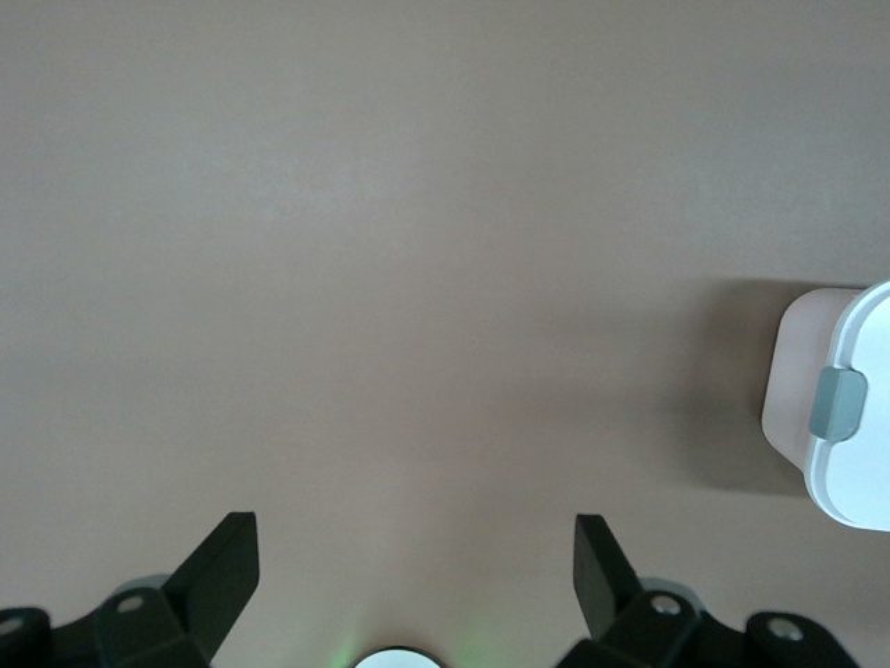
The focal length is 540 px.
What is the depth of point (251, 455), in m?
0.67
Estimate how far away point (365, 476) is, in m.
0.67
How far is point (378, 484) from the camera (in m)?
0.67
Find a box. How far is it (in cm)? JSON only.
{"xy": [848, 419], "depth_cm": 47.4}
